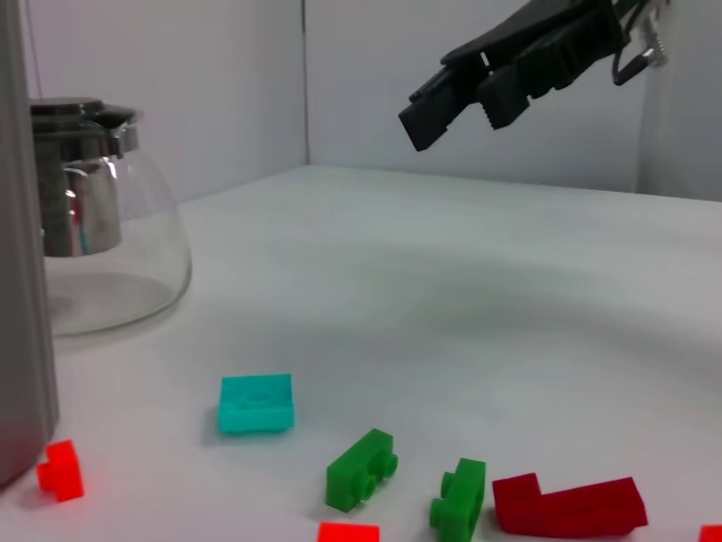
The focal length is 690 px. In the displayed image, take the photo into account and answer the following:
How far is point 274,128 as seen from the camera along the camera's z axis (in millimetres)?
814

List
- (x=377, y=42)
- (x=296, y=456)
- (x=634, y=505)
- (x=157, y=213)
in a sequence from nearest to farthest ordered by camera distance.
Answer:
1. (x=634, y=505)
2. (x=296, y=456)
3. (x=157, y=213)
4. (x=377, y=42)

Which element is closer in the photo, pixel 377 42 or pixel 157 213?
pixel 157 213

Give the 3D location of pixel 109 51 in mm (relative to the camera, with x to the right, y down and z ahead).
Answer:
(-204, -187, 579)

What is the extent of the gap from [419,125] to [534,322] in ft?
0.502

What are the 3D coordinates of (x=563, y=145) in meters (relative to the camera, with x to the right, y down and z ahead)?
(0.233, -0.145, 0.770)

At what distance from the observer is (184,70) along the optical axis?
66.2 cm

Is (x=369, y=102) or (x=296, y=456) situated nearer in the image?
(x=296, y=456)

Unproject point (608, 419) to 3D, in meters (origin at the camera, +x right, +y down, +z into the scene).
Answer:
(0.112, 0.064, 0.304)

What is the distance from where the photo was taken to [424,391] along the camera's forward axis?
328 millimetres

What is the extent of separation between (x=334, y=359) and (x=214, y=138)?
1.400 ft

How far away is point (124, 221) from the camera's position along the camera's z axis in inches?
14.99

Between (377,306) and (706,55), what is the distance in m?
0.528

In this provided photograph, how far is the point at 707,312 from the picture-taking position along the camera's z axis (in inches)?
16.57

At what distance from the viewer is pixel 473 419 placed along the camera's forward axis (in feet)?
0.999

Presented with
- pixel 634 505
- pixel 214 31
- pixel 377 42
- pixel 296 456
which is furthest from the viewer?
pixel 377 42

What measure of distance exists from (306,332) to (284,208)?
299mm

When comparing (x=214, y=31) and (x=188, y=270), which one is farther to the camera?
(x=214, y=31)

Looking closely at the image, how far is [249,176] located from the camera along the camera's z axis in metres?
0.783

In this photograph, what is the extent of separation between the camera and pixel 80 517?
243 millimetres

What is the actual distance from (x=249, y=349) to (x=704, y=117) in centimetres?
61.2

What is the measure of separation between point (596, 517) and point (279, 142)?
0.665 metres

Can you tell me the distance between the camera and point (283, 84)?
81.6cm
